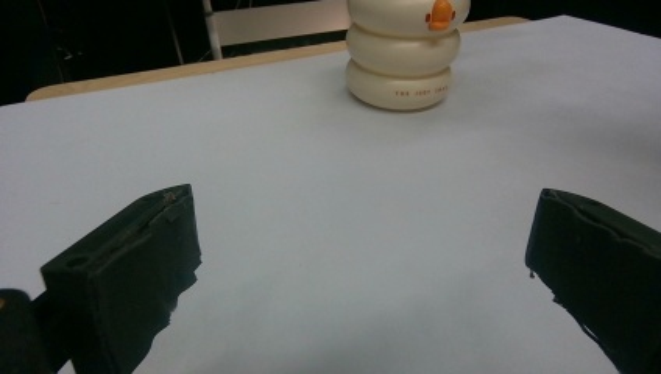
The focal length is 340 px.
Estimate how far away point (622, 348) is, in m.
0.07
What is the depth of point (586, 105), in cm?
32.6
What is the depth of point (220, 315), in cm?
16.1
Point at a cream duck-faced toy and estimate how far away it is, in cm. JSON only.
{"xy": [402, 35], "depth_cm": 26.7}
